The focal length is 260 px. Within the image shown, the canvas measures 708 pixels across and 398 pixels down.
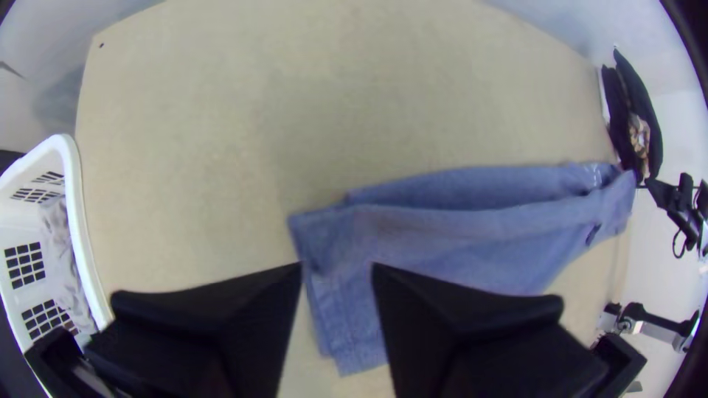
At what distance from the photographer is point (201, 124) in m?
0.18

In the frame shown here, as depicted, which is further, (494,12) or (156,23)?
(494,12)

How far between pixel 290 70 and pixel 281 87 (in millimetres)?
18

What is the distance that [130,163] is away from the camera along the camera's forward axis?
6.52 inches

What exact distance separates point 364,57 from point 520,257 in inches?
10.84

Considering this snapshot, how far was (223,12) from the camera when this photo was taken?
0.17 meters

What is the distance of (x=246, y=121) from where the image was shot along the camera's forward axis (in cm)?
18.5

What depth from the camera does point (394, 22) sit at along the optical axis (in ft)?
0.68

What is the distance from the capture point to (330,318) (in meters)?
0.20

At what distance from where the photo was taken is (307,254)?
0.20 m

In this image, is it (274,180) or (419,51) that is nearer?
(274,180)

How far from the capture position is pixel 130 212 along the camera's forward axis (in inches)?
6.57

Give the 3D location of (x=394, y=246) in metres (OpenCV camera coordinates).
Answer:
(0.048, 0.035, 0.204)

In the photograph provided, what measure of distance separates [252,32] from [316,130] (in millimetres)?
114

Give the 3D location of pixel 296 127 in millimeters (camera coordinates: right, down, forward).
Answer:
(-32, -60, 192)

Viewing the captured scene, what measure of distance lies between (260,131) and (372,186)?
0.10m
